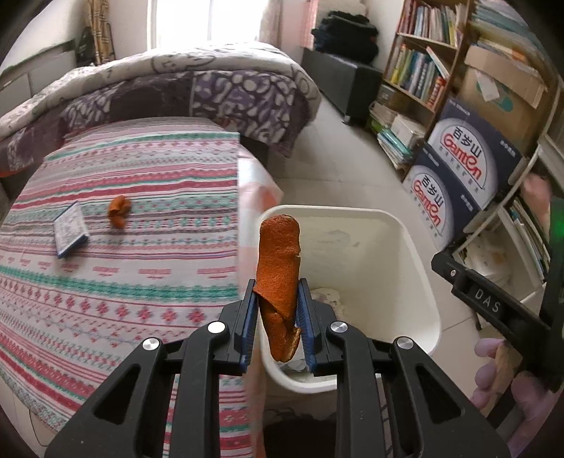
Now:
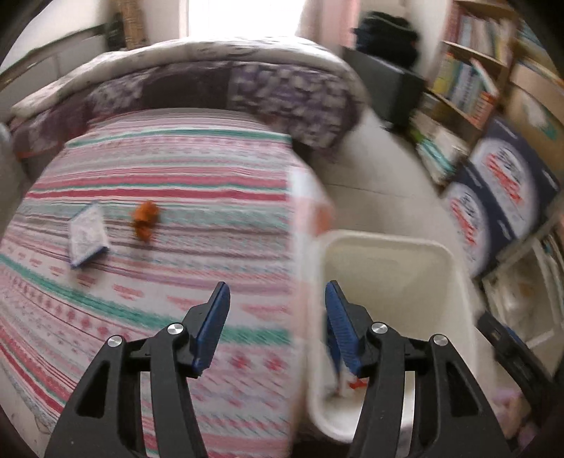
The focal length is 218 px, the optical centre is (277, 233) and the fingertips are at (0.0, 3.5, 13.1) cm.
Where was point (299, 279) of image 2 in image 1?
[246, 244]
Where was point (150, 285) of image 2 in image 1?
[124, 262]
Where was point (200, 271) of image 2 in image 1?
[165, 246]
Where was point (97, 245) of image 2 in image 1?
[79, 235]
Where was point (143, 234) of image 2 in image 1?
[117, 223]
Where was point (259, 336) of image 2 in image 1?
[212, 294]
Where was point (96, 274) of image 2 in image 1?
[79, 260]
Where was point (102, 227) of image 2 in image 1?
[82, 221]
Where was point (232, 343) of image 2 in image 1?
[190, 301]
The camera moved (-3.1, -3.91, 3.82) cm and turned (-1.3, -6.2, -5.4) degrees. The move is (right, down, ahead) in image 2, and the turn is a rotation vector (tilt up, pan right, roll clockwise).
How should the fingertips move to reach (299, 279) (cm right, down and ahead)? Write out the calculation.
Match in image 1: (246, 244)
Lens distortion: small
Corrected for the turn = (246, 244) rotated by (1.3, 6.2, 5.4) degrees = (269, 237)
Disparity in y = 237 - 279 = -42 px
Pixels from centre = 237 - 233 = 4 px
Depth = (focal length * move down - pixels from centre * move ahead) / disparity = (218 * (-3.91) - 4 * 3.82) / (-42) = (-852.38 - 15.28) / (-42) = -867.66 / (-42) = 20.7 cm
Right of the camera = (x - centre x) * depth / focal length = (299 - 277) * 20.7 / 218 = 2.1 cm
Down from the camera = (y - centre y) * depth / focal length = (279 - 233) * 20.7 / 218 = 4.4 cm
Offset = (right, down, depth) - fingertips = (2.1, 4.4, 20.7) - (0.0, 3.5, 13.1) = (2.1, 0.9, 7.6) cm
Between the fingers? no
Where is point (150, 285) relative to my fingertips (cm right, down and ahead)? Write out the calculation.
Match in image 1: (124, 262)
Lens distortion: too large to triangulate
Depth by eye ≈ 18.7 cm
Right of the camera ≈ -12.8 cm
Down from the camera ≈ 5.2 cm
Offset = (right, down, depth) - fingertips = (-12.8, 5.2, 18.7) - (0.0, 3.5, 13.1) = (-12.8, 1.7, 5.6) cm
Between the fingers? no
